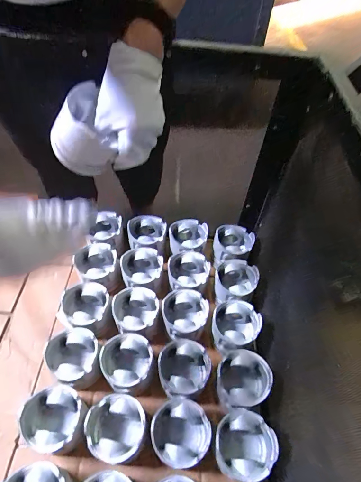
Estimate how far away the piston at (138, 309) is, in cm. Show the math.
Endpoints: (147, 288), (147, 338)
Actual size: about 10.4 cm
Apparent size = 338 - 288 = 50 px
Focal length: about 300 px
Distance = focal length * actual size / apparent size = 300 * 10.4 / 50 = 62.4 cm
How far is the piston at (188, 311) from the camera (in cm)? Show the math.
Endpoints: (185, 289), (185, 338)
Actual size: about 10.2 cm
Apparent size = 338 - 289 = 49 px
Distance = focal length * actual size / apparent size = 300 * 10.2 / 49 = 62.4 cm
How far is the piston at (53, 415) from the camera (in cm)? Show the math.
Endpoints: (53, 386), (53, 454)
Actual size: about 11.6 cm
Apparent size = 454 - 386 = 68 px
Distance = focal length * actual size / apparent size = 300 * 11.6 / 68 = 51.2 cm
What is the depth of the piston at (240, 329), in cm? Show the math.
Endpoints: (236, 299), (236, 349)
Actual size: about 10.1 cm
Apparent size = 349 - 299 = 50 px
Distance = focal length * actual size / apparent size = 300 * 10.1 / 50 = 60.6 cm
